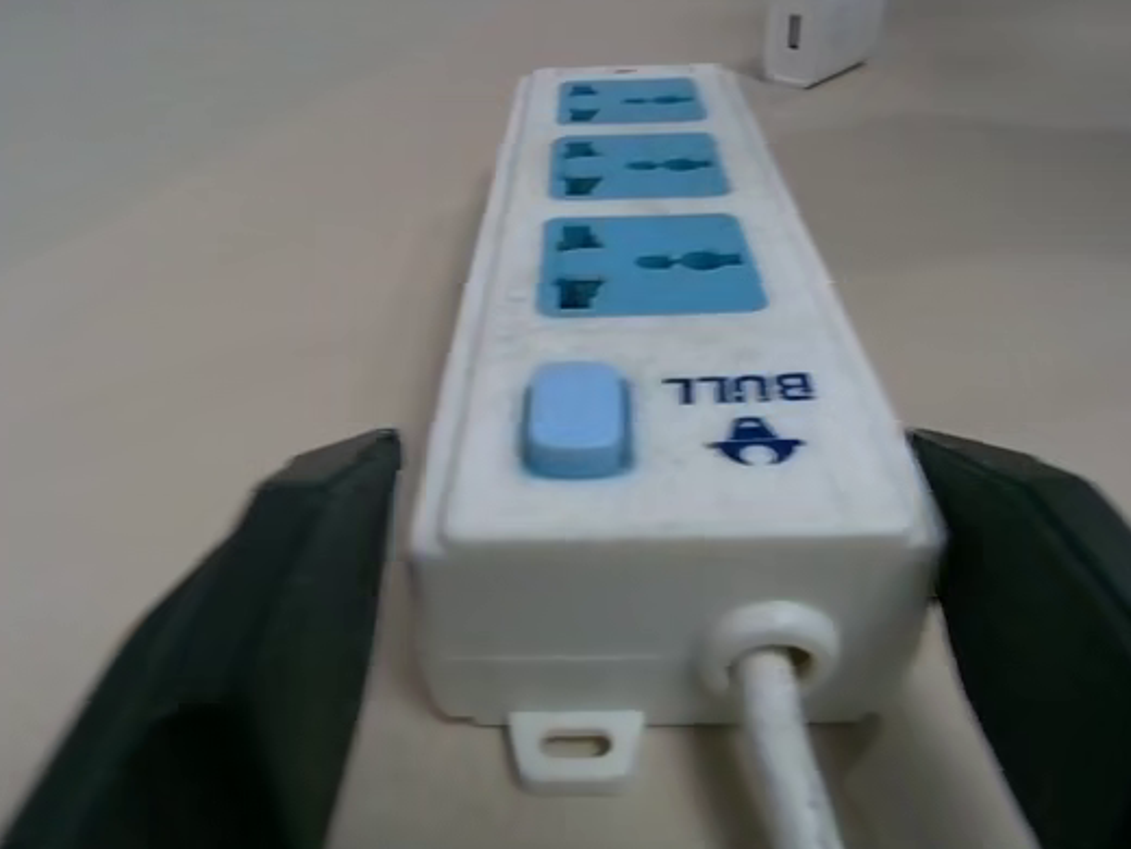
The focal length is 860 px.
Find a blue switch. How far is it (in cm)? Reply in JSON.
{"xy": [577, 429], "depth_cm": 9.5}
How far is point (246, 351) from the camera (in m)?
0.17
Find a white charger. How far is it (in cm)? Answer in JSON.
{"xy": [823, 27], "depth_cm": 29.2}
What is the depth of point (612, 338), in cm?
11.8
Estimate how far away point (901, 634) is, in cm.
9.4
